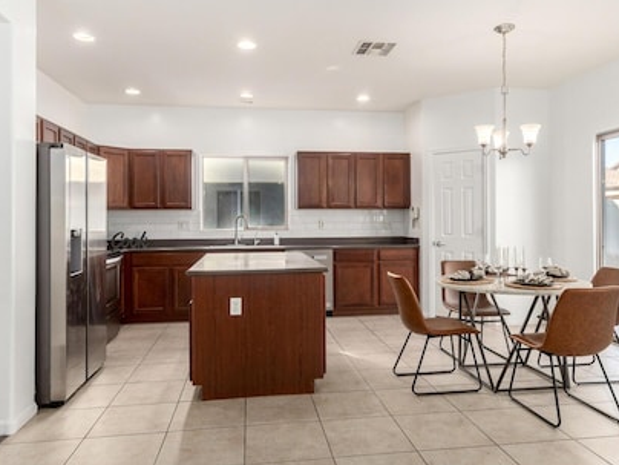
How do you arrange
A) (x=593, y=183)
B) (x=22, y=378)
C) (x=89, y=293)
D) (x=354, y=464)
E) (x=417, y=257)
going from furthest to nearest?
(x=417, y=257) > (x=593, y=183) > (x=89, y=293) > (x=22, y=378) > (x=354, y=464)

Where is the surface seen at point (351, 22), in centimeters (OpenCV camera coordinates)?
(33, -163, 370)

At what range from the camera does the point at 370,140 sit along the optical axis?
6.79 m

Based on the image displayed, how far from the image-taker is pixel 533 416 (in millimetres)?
3101

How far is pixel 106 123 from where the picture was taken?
249 inches

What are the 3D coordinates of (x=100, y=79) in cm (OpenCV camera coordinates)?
(-224, -164, 516)

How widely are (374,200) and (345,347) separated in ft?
7.99

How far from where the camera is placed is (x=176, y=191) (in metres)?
6.22

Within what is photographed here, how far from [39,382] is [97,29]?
105 inches

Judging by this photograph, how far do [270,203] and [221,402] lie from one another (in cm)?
367

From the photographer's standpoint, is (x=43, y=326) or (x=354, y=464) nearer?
(x=354, y=464)

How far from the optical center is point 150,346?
16.0 feet

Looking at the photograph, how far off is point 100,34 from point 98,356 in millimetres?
2622

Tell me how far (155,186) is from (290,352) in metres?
3.54

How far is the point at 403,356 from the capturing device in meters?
4.40

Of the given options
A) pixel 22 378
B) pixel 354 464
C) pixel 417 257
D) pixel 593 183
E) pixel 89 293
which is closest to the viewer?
pixel 354 464

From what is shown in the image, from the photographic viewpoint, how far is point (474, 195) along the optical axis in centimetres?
578

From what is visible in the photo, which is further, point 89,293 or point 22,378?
point 89,293

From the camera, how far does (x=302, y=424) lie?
9.89 ft

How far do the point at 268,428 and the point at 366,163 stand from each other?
4255 mm

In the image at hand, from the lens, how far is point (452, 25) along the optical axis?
3.76 m

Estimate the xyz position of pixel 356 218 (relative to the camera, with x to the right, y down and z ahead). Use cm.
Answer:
(66, -20, 679)

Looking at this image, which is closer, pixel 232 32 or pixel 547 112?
pixel 232 32
